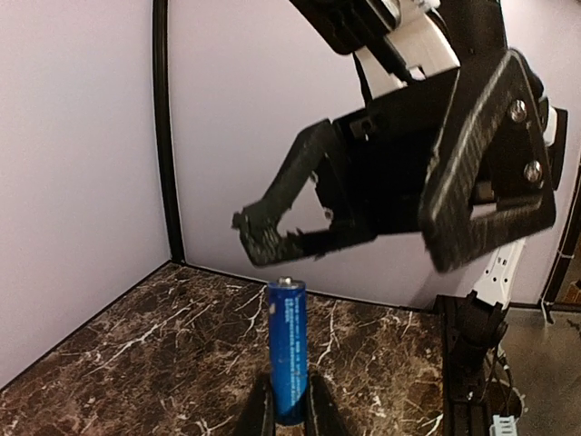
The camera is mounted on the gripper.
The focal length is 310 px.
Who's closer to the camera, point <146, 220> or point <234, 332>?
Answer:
point <234, 332>
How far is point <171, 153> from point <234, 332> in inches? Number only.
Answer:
20.1
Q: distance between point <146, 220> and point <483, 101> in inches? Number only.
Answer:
32.6
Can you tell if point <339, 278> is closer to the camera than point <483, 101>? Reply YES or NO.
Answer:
NO
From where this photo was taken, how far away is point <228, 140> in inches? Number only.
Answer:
29.1
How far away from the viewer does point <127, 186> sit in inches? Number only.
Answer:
27.7
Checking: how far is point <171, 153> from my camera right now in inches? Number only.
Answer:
31.8
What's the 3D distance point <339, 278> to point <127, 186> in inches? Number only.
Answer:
22.6
